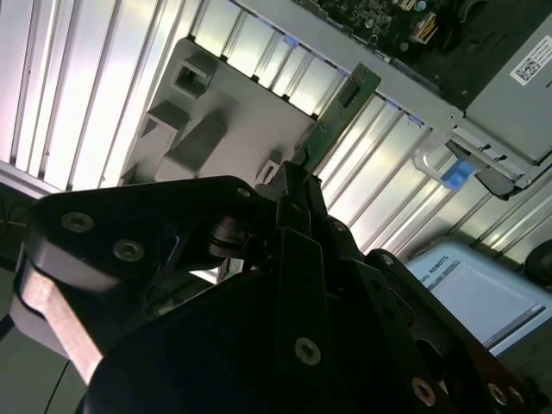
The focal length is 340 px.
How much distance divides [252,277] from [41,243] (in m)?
0.04

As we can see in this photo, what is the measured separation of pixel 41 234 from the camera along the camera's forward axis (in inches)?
2.62

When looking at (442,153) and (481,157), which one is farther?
(442,153)

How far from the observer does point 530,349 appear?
5.649ft

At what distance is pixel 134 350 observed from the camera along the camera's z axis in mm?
56

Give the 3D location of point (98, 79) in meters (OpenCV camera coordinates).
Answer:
(-0.204, -0.145, 0.392)

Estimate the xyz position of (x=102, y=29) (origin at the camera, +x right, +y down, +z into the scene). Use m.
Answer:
(-0.186, -0.189, 0.363)

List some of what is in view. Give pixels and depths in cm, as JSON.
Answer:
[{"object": "ram stick", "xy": [341, 112], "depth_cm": 16.1}]

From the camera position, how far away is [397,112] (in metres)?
0.38

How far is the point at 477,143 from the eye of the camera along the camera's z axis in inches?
8.79

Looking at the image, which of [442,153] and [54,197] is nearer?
[54,197]

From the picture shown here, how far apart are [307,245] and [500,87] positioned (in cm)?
19.2

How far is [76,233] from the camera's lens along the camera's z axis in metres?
0.07

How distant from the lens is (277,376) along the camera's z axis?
0.06 metres

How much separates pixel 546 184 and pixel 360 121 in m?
0.24

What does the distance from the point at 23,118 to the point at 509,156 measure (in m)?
0.52

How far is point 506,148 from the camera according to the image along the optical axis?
0.728 ft

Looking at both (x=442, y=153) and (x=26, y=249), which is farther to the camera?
(x=442, y=153)
